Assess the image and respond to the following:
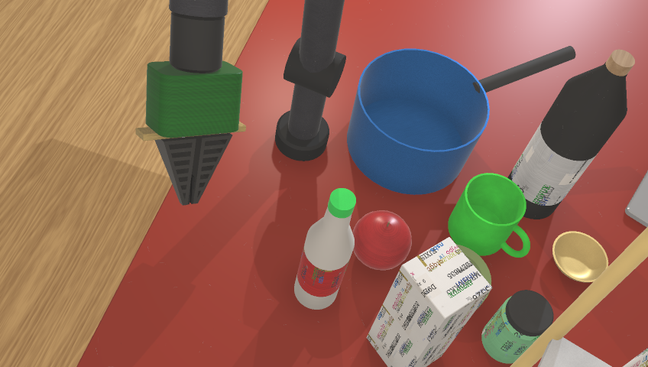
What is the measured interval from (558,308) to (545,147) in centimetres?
23.4

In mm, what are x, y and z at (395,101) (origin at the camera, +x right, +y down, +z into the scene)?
(119, -137, 1229)

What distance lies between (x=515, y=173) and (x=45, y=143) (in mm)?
1583

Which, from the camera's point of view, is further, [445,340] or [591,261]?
[591,261]

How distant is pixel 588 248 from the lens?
1.110 metres

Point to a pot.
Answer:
(424, 116)

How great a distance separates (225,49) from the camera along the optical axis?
2.539 meters

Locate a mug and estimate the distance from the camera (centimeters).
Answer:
[493,207], 112.2 centimeters

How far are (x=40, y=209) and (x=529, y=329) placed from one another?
1.590 meters

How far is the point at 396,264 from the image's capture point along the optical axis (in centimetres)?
101.6

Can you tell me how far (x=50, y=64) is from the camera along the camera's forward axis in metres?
2.390

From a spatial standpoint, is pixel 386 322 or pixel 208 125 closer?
pixel 208 125

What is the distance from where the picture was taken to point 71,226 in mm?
2074

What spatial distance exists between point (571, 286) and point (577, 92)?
300 millimetres

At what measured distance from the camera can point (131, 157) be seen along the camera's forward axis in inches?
87.97

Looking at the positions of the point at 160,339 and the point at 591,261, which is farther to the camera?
the point at 591,261

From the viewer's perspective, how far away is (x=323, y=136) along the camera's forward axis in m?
1.126

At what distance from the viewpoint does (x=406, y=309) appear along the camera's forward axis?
854mm

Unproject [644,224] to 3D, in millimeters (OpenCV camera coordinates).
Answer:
(504, 64, 1158)
